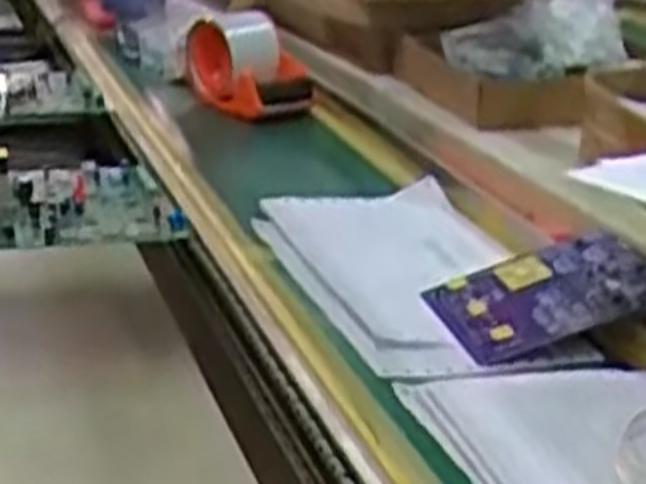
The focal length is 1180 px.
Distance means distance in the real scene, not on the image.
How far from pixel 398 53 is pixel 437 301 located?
0.432 meters

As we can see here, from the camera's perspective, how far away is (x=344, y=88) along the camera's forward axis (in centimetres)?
113.4

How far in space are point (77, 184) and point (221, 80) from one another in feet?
0.938

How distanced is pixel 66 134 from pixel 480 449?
38.28 inches

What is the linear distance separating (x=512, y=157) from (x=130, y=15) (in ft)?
1.860

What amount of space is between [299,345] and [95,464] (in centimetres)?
26.5

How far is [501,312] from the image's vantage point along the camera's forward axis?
0.687m

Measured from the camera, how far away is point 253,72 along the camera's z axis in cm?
104.8

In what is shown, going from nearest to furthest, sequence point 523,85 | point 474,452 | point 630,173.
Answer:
point 474,452 → point 630,173 → point 523,85

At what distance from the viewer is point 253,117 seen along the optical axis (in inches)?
43.29

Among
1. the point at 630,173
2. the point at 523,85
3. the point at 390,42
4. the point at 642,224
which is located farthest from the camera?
the point at 390,42

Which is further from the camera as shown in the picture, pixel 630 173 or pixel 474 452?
pixel 630 173

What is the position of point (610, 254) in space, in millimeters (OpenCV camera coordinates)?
(167, 8, 707)

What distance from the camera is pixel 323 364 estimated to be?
621 millimetres

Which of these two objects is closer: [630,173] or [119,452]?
[630,173]

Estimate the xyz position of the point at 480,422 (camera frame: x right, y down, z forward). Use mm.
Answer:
(76, 87, 574)

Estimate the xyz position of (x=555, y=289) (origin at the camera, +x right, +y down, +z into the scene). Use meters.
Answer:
(0.134, 0.028, 0.694)

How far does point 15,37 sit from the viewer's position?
6.063ft

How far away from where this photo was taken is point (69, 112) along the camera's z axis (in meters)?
1.296

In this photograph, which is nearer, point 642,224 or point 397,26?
point 642,224

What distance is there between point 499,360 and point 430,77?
502 mm

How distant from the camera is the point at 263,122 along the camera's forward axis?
1112 mm

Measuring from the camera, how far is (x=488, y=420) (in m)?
0.579
